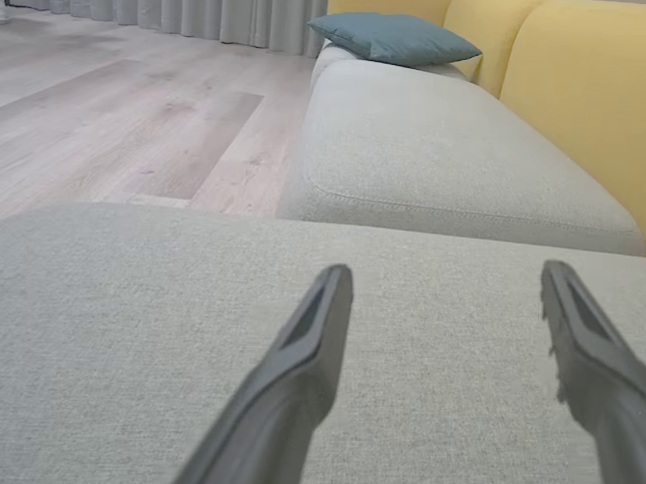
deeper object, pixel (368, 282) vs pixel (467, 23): pixel (467, 23)
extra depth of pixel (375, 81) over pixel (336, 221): 56.0 cm
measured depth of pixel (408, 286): 38.6 cm
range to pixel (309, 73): 302.8 cm
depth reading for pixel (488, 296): 37.8 cm
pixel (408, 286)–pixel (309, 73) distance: 284.8 cm
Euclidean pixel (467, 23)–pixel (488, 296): 202.7 cm
